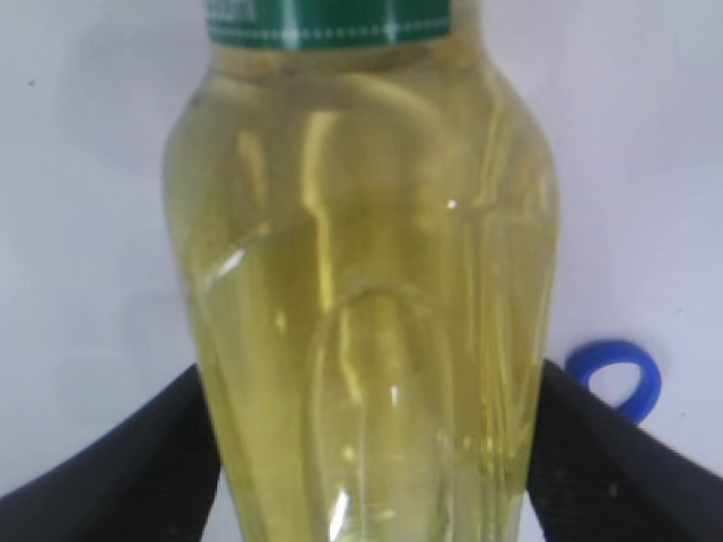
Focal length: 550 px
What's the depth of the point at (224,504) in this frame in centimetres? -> Depth: 18.0 centimetres.
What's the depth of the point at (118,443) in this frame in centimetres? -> Depth: 8.4 centimetres.
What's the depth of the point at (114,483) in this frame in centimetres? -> Depth: 7.4 centimetres.
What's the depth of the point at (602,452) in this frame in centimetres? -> Depth: 8.3 centimetres.
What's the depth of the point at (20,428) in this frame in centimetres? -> Depth: 15.6 centimetres.
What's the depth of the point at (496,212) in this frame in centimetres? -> Depth: 13.5 centimetres.
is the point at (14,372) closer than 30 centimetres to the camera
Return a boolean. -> True
